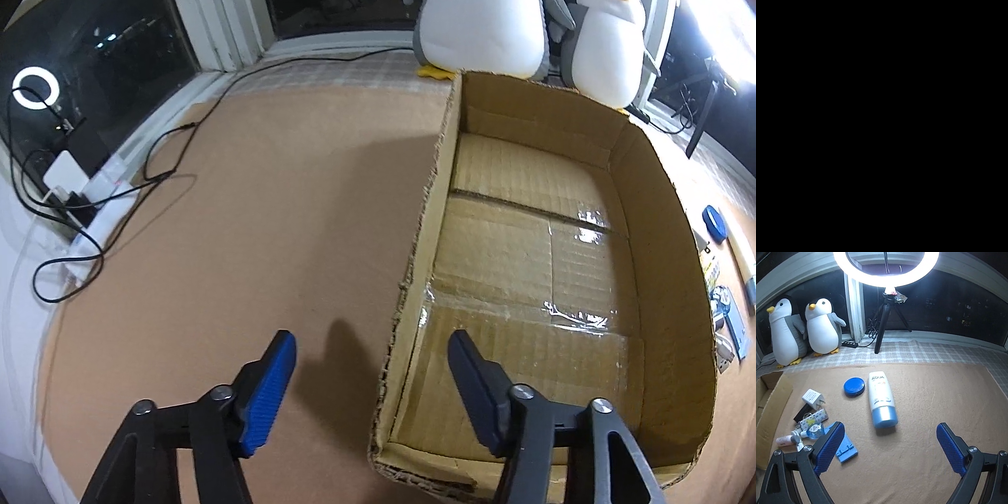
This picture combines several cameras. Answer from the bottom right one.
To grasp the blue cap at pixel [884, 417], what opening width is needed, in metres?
About 0.043 m, judging by the image.
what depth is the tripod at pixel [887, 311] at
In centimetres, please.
That's 31.4 cm.
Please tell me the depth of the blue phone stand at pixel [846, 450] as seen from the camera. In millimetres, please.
Maybe 180 mm.
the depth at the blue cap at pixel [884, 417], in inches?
The depth is 7.9 in.
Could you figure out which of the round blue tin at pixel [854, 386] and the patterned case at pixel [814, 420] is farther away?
The round blue tin is the more distant one.
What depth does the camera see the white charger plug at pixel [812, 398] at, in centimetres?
I'd estimate 22.8 cm.
